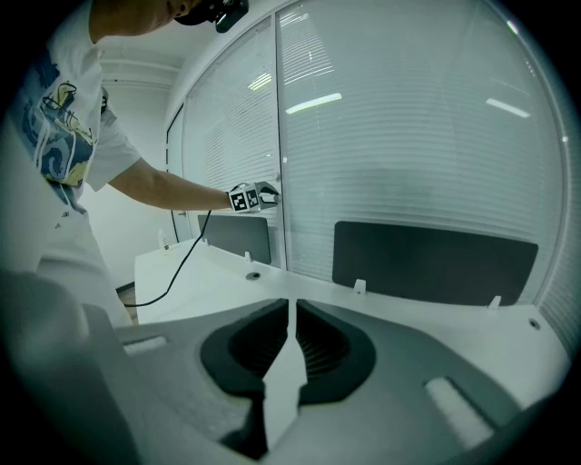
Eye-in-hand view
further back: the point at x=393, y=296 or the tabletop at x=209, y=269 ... tabletop at x=209, y=269
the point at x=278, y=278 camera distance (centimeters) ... 56.7
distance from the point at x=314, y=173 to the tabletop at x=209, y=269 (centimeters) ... 68.5
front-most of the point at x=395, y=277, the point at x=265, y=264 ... point at x=395, y=277
